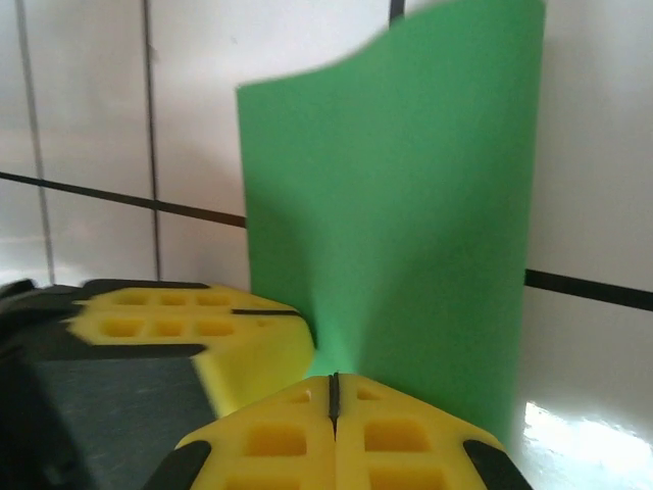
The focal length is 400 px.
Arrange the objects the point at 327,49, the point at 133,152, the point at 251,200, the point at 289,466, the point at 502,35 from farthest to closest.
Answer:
the point at 133,152 > the point at 251,200 > the point at 327,49 > the point at 502,35 > the point at 289,466

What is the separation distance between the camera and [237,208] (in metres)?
0.14

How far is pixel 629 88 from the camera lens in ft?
0.25

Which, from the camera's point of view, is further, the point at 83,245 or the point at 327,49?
the point at 83,245

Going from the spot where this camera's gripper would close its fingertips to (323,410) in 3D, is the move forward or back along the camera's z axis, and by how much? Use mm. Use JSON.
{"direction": "back", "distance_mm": 20}

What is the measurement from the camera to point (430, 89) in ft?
0.30

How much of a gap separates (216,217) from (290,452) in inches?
3.67

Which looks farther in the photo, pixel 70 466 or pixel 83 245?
pixel 83 245

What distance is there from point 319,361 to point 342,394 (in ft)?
0.17

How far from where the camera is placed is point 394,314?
107 millimetres

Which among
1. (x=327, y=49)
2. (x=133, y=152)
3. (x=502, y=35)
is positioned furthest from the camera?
(x=133, y=152)

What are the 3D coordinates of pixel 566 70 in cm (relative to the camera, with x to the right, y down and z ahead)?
(4.9, -3.6, 8.1)

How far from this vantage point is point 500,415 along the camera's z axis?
0.10 meters

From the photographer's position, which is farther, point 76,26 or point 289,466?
point 76,26

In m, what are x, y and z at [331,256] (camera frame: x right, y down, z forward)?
(0.001, 0.002, 0.119)

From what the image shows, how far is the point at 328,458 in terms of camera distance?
5.9cm

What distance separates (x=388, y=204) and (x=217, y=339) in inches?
2.19

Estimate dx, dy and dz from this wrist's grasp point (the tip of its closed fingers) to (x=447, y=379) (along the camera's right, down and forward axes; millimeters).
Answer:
(28, -2, 8)

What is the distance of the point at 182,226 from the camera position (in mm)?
157

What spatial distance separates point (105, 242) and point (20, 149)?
89 mm

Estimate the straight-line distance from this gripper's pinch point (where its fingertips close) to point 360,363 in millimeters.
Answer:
25

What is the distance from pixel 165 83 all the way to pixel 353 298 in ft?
0.35

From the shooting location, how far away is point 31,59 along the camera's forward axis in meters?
0.20

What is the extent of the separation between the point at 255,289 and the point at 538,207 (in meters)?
0.09

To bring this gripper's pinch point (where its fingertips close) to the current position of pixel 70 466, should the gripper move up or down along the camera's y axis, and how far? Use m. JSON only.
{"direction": "down", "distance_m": 0.018}

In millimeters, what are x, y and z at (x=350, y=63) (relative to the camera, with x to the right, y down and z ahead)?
(6, -49, 106)

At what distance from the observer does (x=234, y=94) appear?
0.13 m
